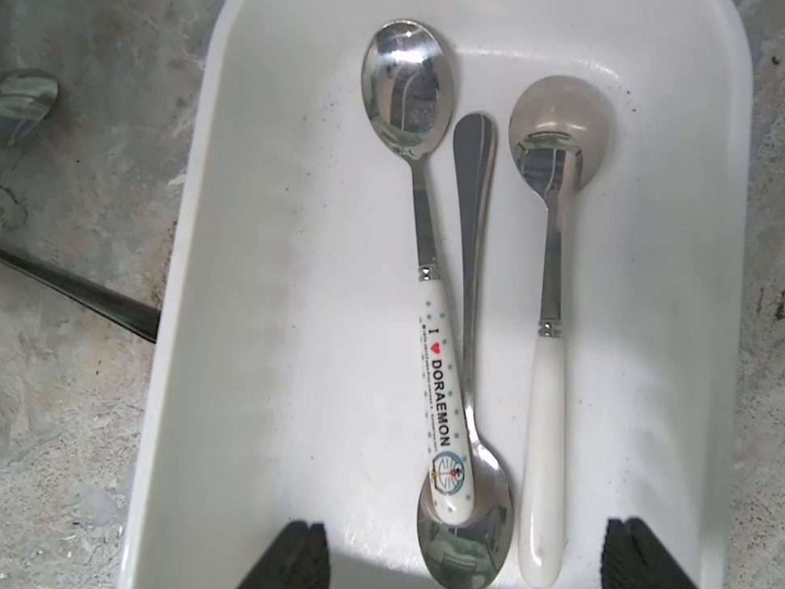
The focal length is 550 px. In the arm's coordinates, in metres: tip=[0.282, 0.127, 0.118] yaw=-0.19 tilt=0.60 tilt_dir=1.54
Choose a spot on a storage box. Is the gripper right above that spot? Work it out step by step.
Storage box: pixel (183, 348)
Where the gripper would land: (486, 420)
Offset right in the picture ≈ -0.091 m
Offset up in the picture ≈ 0.027 m
Picture right, in the arm's axes = (cos(yaw), sin(yaw)) = (cos(-0.19), sin(-0.19)) = (0.982, -0.189)
Picture up, in the arm's axes = (-sin(yaw), cos(yaw)) = (0.189, 0.982)
Move = offset right · picture right + offset up · picture up = -0.091 · (0.982, -0.189) + 0.027 · (0.189, 0.982) = (-0.084, 0.044) m
New position = tip + move = (0.282, 0.127) + (-0.084, 0.044) = (0.198, 0.171) m
Length of the move = √((-0.084)² + 0.044²) = 0.095 m
Lined up (within 0.02 m)? 0.095 ≥ 0.02, so no
